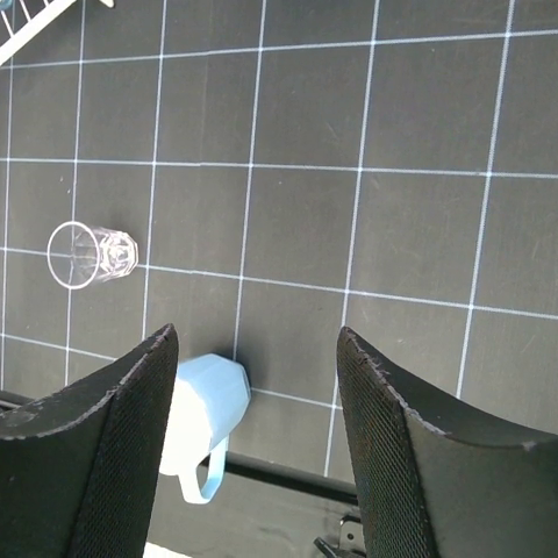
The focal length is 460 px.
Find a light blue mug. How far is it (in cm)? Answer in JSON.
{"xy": [212, 388], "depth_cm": 36.6}
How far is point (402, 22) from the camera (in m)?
0.380
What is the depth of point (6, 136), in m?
0.544
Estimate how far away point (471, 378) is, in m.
0.379
